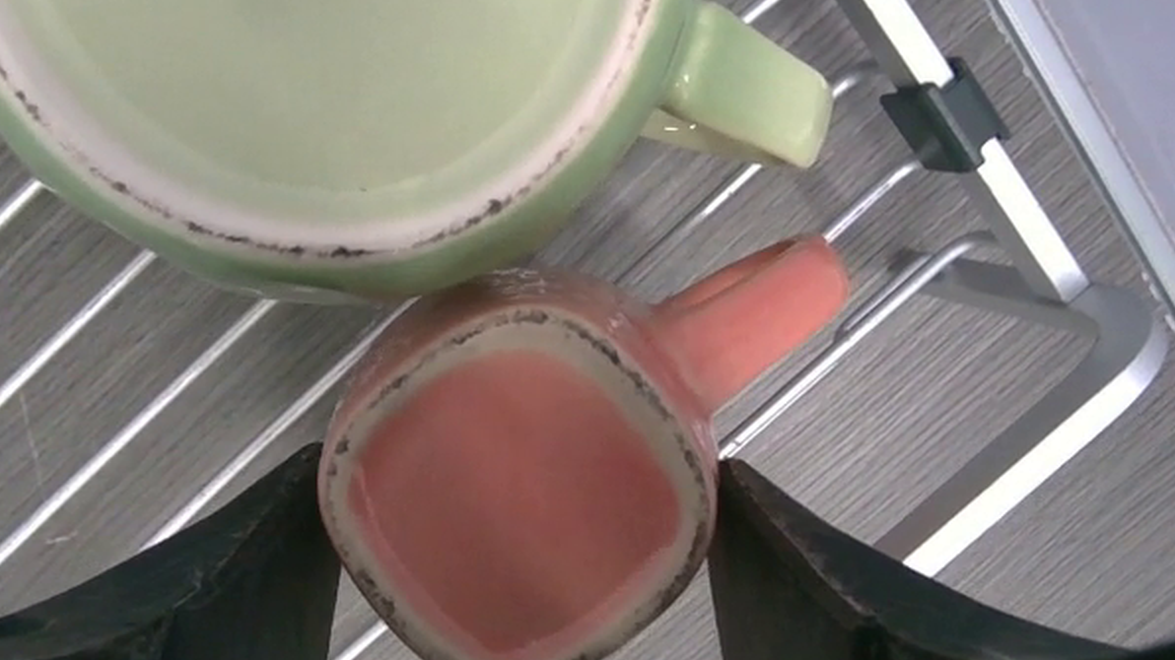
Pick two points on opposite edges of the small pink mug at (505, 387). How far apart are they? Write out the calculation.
Real size ≈ 5.0 cm
Opposite edges: (392, 326), (716, 502)
Size in pixels = √((716 − 392)² + (502 − 326)²) = 369 px
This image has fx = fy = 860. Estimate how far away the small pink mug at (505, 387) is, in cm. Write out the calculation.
Depth = focal length × real size ÷ size in pixels = 860 × 5.0 ÷ 369 = 11.7 cm
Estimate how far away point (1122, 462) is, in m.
0.269
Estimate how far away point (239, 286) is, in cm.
9.7
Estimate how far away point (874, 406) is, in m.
0.251
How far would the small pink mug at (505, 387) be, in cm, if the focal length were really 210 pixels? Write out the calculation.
Depth = focal length × real size ÷ size in pixels = 210 × 5.0 ÷ 369 = 2.8 cm
